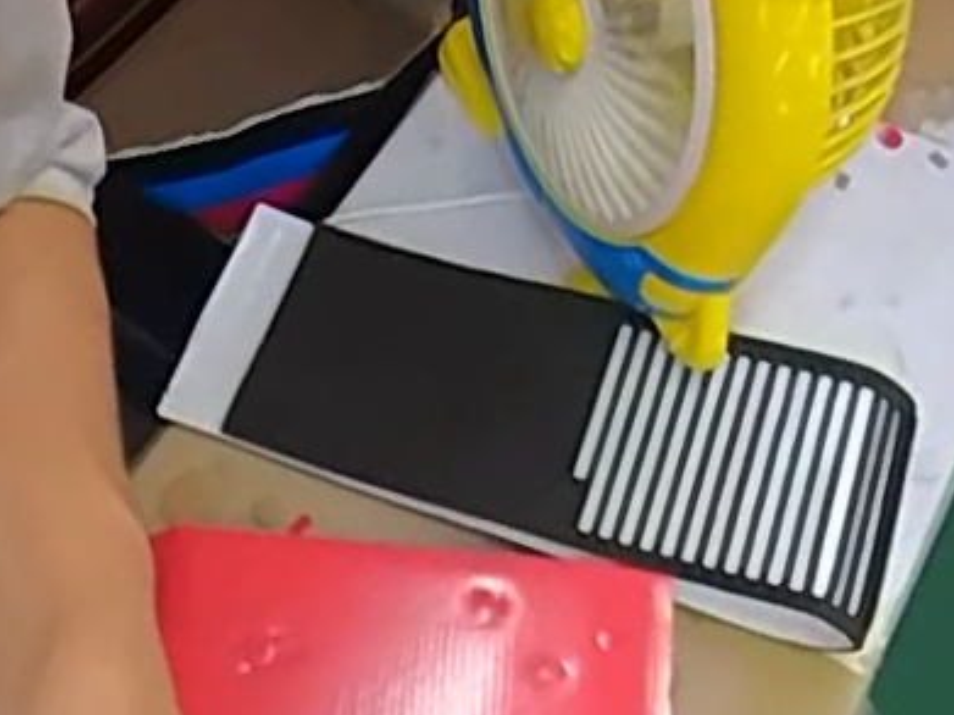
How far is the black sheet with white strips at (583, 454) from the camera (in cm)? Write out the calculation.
Edge pixels: (207, 297), (897, 526)
Real size ≈ 34.9 cm
Size in pixels = sqrt((897 - 207)^2 + (526 - 297)^2) = 727 px
Focal length ≈ 1400 px
Depth = focal length * real size / size in pixels = 1400 * 34.9 / 727 = 67.2 cm
